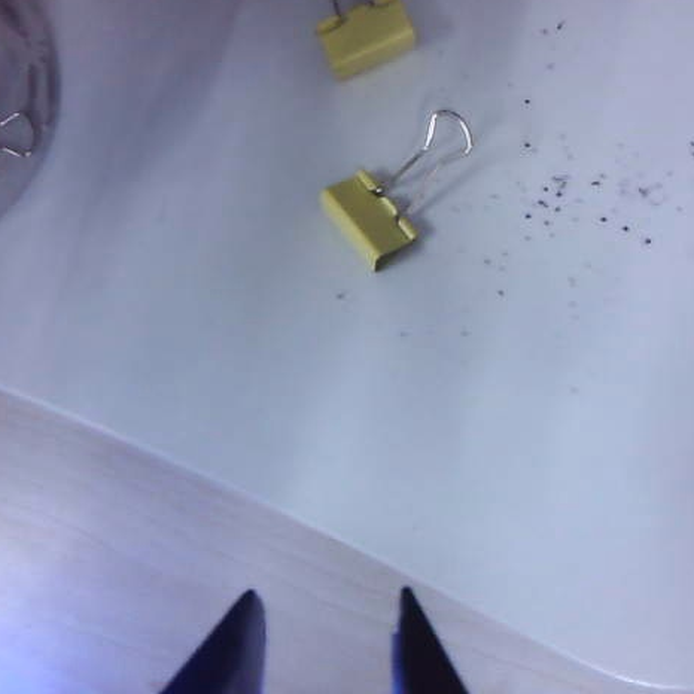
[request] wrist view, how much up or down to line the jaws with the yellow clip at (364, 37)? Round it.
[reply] 0.05 m up
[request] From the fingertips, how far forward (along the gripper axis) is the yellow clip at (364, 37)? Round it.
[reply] approximately 0.15 m
